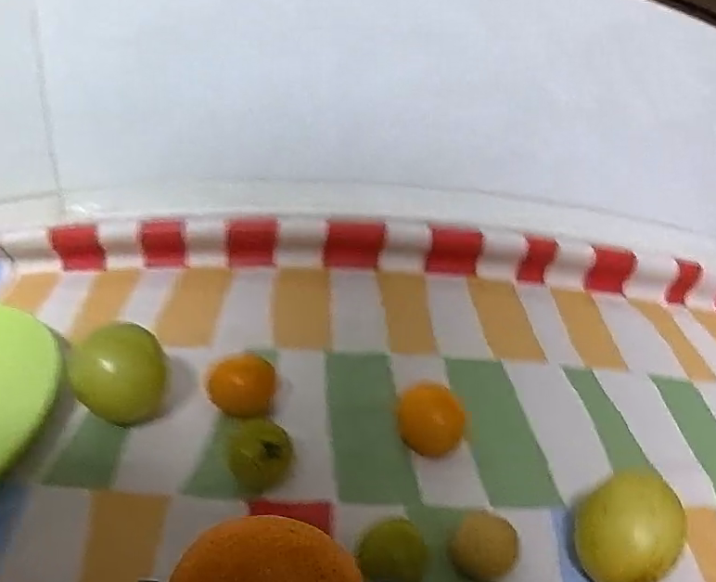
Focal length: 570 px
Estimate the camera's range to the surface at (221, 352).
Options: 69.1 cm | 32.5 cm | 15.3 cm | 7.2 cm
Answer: 32.5 cm
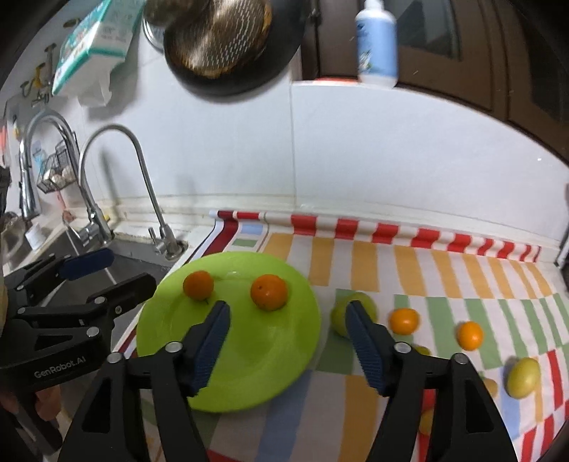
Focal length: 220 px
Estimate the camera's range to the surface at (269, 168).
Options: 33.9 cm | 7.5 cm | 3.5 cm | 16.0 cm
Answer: 33.9 cm
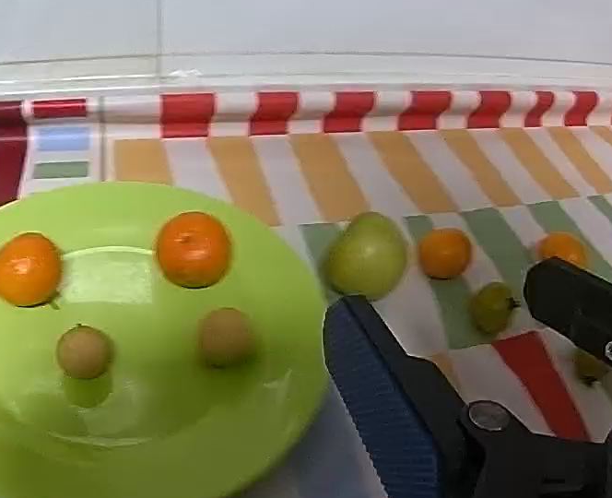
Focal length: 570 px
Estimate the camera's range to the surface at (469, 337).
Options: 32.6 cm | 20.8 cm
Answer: 32.6 cm
